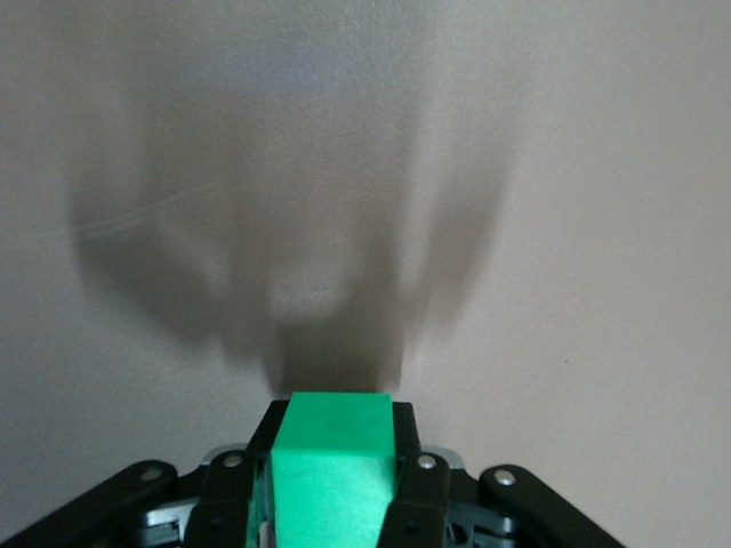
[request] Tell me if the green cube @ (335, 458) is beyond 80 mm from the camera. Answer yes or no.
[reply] yes
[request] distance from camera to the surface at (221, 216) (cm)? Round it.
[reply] It's 15 cm away.
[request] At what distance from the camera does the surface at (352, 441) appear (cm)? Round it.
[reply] 13 cm.
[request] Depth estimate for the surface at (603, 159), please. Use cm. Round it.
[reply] Somewhere near 15 cm.
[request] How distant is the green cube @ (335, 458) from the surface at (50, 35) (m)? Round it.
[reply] 0.15 m or so.
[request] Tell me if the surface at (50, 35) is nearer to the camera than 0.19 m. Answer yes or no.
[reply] yes
